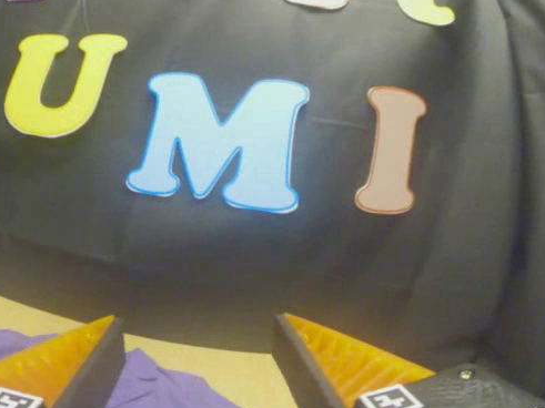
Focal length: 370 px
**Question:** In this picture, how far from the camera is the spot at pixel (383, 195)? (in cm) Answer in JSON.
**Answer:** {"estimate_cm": 72.3}

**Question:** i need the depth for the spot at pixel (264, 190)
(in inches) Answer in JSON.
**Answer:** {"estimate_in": 27.0}

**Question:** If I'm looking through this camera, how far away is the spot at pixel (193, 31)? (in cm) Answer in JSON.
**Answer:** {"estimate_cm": 72.0}

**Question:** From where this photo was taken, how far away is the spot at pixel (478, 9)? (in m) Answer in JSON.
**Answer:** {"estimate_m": 0.784}

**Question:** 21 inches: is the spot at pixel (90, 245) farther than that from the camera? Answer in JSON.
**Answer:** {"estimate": true}

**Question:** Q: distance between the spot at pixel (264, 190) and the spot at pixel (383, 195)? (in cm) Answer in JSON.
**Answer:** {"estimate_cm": 25.0}

